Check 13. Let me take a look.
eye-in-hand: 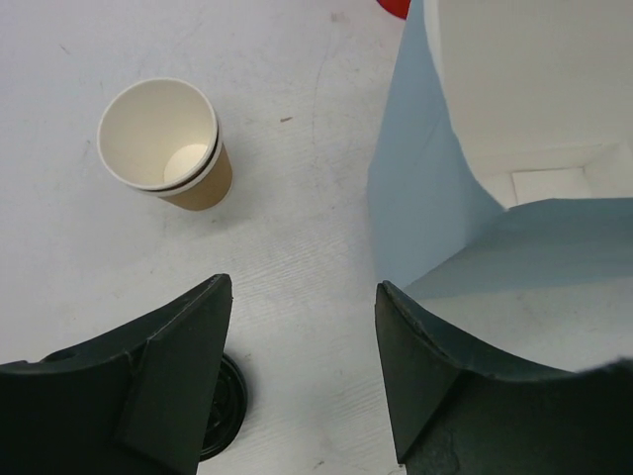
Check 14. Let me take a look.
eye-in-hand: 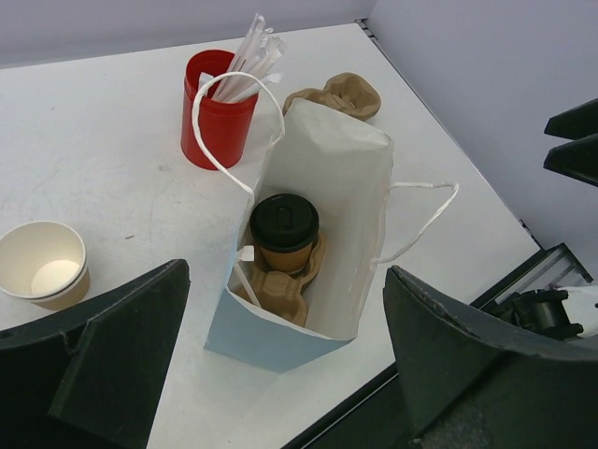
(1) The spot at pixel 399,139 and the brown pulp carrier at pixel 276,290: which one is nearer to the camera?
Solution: brown pulp carrier at pixel 276,290
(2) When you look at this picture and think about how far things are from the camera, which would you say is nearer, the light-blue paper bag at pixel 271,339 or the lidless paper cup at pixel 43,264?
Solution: light-blue paper bag
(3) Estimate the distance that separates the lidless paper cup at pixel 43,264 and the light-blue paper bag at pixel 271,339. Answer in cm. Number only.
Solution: 32.5
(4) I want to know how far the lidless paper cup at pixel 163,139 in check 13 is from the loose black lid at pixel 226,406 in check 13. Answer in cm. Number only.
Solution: 23.2
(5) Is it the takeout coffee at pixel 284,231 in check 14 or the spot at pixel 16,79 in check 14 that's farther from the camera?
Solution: spot at pixel 16,79 in check 14
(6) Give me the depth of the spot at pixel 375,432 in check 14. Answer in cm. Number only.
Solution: 50.3
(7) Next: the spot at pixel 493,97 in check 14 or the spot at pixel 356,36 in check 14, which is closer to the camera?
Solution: spot at pixel 493,97 in check 14
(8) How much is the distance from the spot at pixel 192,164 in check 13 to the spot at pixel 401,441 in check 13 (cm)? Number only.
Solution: 32.0
